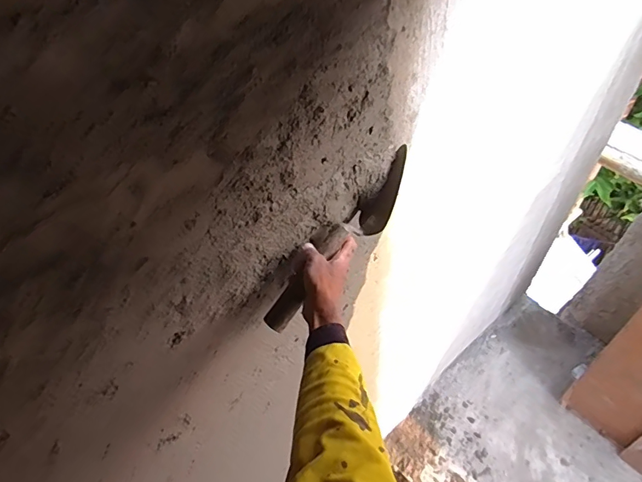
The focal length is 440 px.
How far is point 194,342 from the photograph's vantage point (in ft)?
2.01

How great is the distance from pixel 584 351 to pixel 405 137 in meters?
1.86

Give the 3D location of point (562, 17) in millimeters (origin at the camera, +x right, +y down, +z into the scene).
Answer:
(669, -620, 1211)

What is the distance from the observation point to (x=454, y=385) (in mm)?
2080

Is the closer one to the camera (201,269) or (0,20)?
(0,20)

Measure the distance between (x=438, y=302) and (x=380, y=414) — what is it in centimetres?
55.4

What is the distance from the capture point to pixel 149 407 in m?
0.63

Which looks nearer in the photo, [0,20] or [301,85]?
[0,20]

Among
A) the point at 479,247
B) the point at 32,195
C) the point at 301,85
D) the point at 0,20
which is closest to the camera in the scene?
the point at 0,20

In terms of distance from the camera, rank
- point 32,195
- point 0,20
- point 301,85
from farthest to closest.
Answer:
point 301,85
point 32,195
point 0,20

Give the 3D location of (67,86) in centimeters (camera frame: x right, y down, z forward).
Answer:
(-18.9, -11.5, 32.6)

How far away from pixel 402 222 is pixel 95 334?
1.43 m

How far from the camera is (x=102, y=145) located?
366 millimetres

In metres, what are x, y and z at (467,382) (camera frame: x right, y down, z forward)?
(0.703, 0.679, 2.094)

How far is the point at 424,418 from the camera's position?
1.98 metres

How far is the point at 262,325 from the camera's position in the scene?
70.4 cm

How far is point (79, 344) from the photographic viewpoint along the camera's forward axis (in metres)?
0.47

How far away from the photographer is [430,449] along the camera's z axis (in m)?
1.90

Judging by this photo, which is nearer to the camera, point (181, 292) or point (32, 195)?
point (32, 195)

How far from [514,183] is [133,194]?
1.33 meters

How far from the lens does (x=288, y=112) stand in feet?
1.58

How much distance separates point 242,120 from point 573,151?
1240 mm

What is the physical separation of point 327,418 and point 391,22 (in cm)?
44.4
